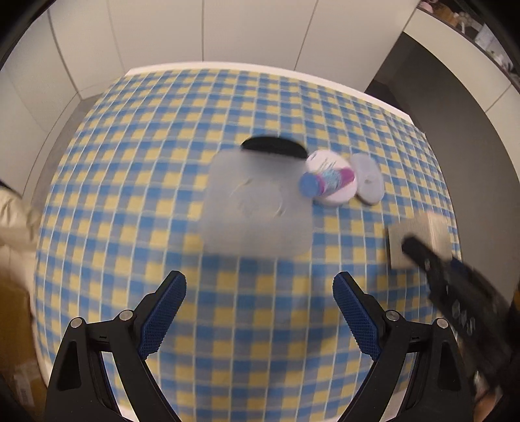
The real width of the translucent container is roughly 8 cm.
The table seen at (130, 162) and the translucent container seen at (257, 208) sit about 14 cm from each other.
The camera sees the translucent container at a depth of 14 cm.
